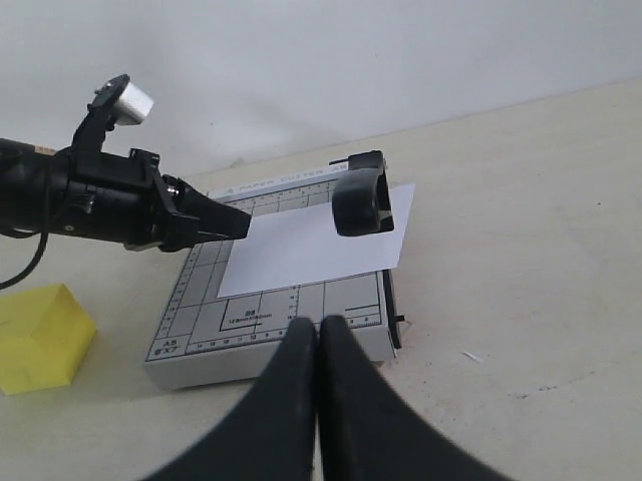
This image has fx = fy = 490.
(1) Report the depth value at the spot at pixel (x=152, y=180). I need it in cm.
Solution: 34.1 cm
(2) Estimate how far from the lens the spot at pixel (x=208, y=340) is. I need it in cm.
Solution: 36.0 cm
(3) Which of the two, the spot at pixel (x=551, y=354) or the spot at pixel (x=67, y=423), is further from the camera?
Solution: the spot at pixel (x=67, y=423)
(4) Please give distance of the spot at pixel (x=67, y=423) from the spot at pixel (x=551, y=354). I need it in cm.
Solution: 35.5 cm
